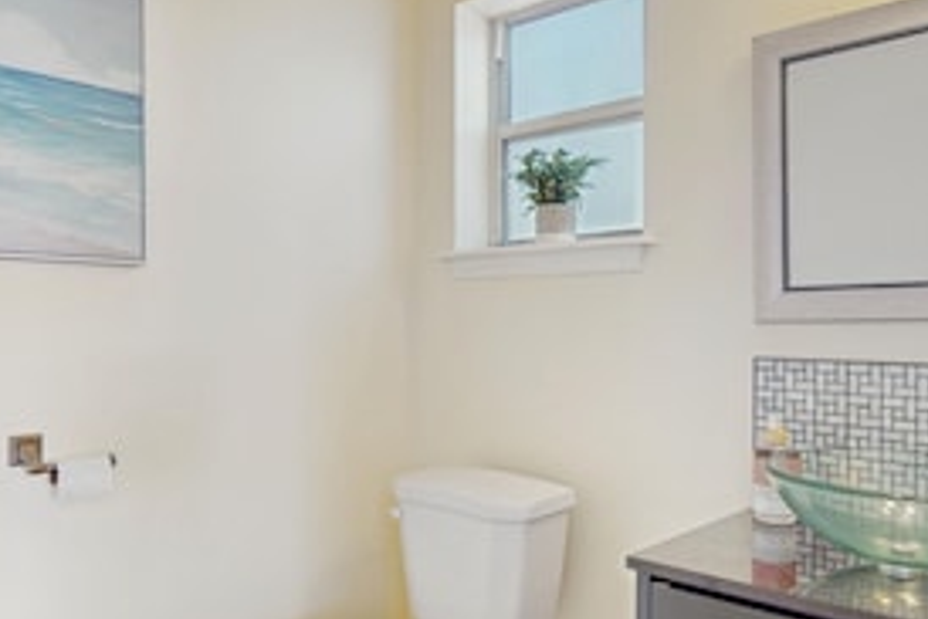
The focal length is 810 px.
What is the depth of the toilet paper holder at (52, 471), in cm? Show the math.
Endpoints: (5, 449), (114, 477)
True size ≈ 22.3 cm
Size in pixels = √((114 - 5)² + (477 - 449)²) = 113 px
Distance = focal length × true size / size in pixels = 810 × 22.3 / 113 = 159.8 cm
